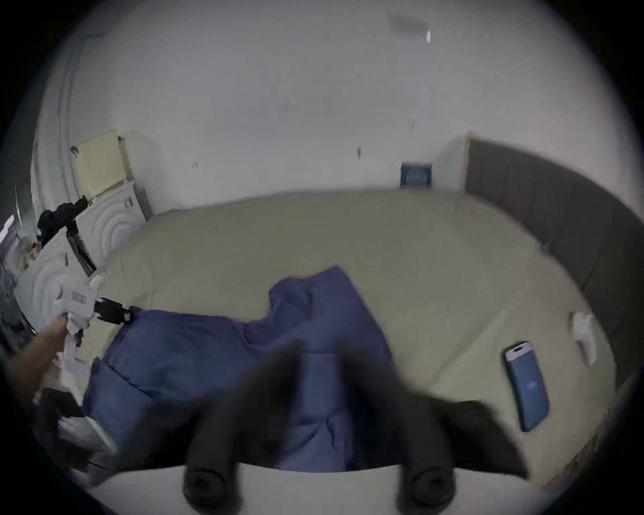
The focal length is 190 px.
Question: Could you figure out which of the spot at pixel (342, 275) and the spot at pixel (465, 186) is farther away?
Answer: spot at pixel (465, 186)

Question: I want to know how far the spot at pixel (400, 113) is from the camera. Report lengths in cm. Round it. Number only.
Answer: 72

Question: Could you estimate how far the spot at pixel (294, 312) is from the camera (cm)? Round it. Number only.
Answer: 31

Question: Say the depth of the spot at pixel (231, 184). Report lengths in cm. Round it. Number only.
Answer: 101

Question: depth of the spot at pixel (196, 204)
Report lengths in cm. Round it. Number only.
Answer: 110

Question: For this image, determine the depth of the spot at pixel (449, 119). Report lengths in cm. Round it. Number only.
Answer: 68

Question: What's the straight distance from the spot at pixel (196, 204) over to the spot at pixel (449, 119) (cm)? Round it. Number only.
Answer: 163

